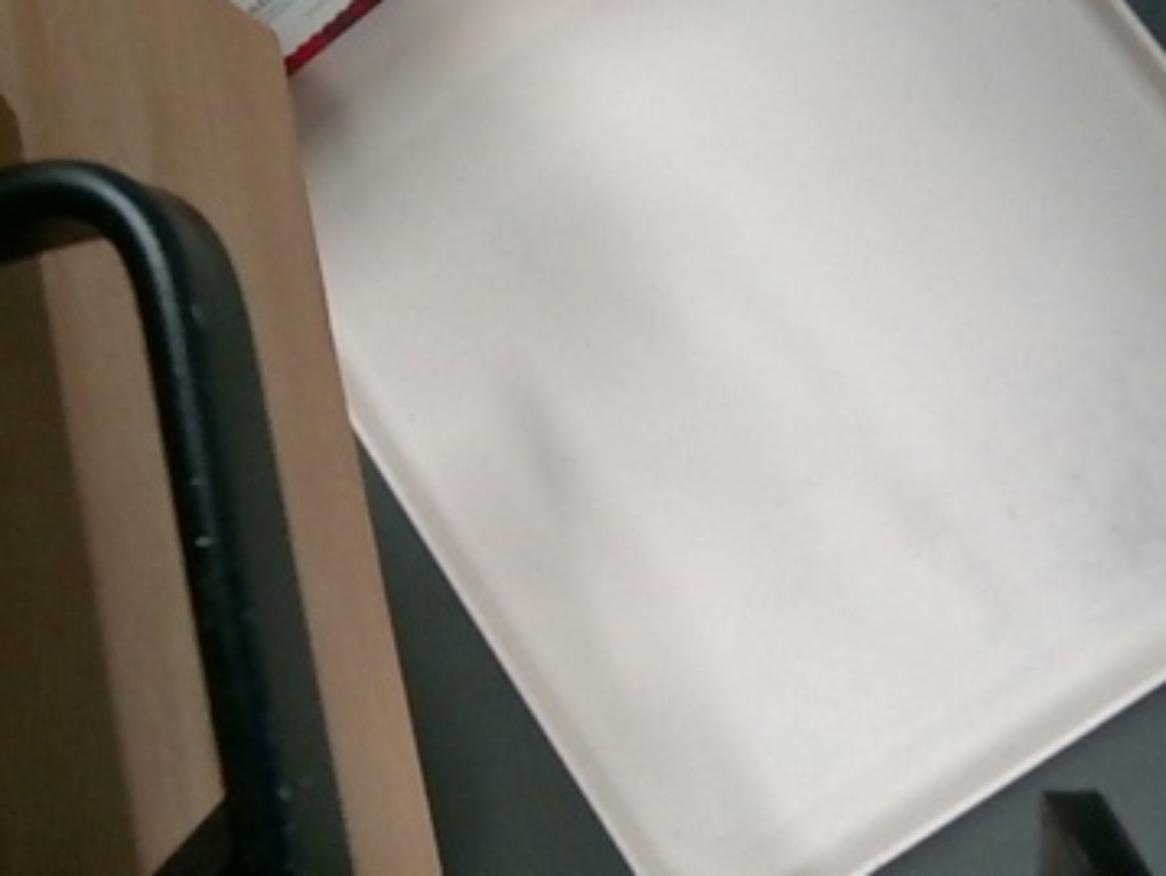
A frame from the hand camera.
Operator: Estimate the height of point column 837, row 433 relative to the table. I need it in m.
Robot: About 0.000 m.
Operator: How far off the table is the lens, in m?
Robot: About 0.389 m.
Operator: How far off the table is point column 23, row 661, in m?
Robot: About 0.261 m.
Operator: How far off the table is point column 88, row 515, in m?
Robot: About 0.243 m.
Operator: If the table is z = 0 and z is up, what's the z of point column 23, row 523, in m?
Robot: About 0.257 m.
